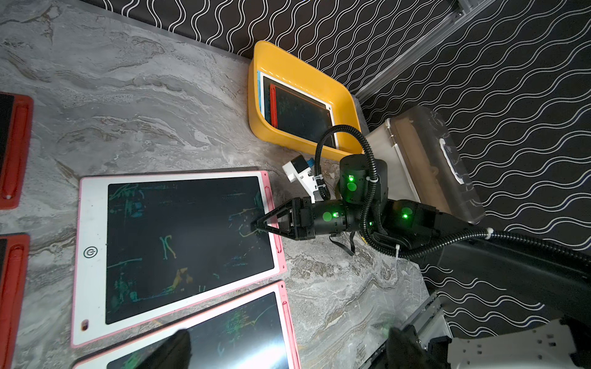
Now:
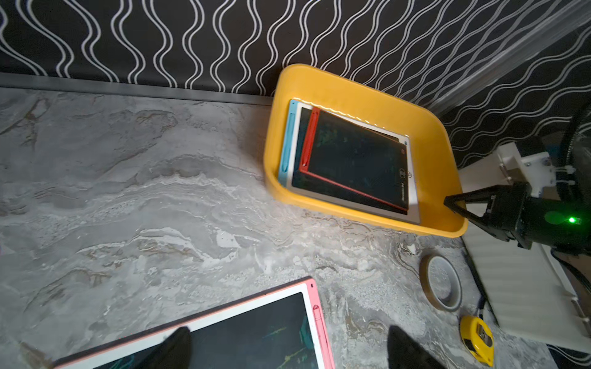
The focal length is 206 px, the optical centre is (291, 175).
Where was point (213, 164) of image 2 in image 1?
[191, 87]
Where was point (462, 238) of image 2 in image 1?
hidden
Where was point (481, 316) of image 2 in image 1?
hidden
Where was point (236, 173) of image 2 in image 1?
[209, 95]
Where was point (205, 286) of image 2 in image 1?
[186, 160]
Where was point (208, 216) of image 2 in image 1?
[188, 119]
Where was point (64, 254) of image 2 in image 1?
[82, 116]
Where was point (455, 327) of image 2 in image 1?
hidden
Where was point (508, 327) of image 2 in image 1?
hidden
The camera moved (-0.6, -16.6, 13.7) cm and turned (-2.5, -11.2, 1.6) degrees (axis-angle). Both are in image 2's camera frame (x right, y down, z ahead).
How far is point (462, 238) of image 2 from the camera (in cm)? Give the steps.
In image 1: hidden, so can't triangulate
Estimated depth ≈ 46.7 cm
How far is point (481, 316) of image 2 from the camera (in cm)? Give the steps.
In image 1: hidden, so can't triangulate
Estimated depth ≈ 42.7 cm
